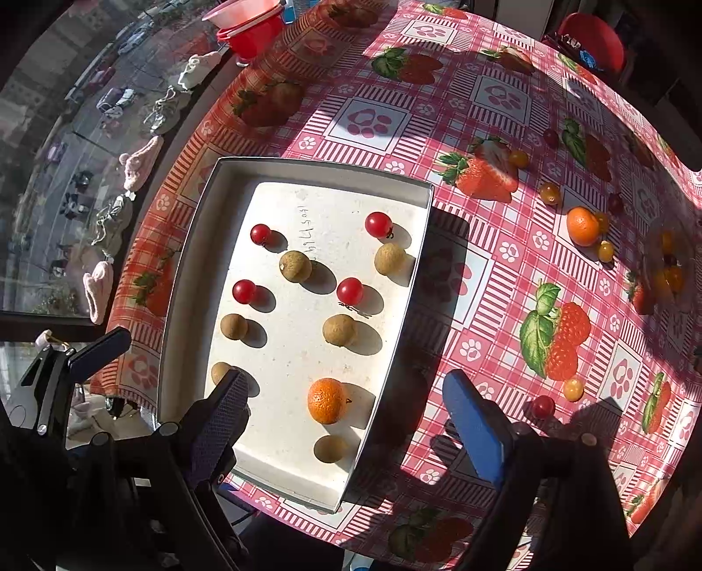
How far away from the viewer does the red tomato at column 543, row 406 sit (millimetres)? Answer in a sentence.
The range from the camera to the red tomato at column 543, row 406 is 176 mm.
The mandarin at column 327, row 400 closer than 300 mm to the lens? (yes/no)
yes
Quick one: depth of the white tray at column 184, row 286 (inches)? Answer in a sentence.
The camera is separated from the white tray at column 184, row 286 by 9.4 in.
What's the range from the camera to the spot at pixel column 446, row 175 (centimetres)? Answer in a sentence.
From the viewpoint of this photo, the spot at pixel column 446, row 175 is 22.4 cm away.
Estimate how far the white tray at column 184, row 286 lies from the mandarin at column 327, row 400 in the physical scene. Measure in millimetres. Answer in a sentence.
The real-world distance between the mandarin at column 327, row 400 and the white tray at column 184, row 286 is approximately 179 mm.
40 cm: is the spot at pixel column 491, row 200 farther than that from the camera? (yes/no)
no
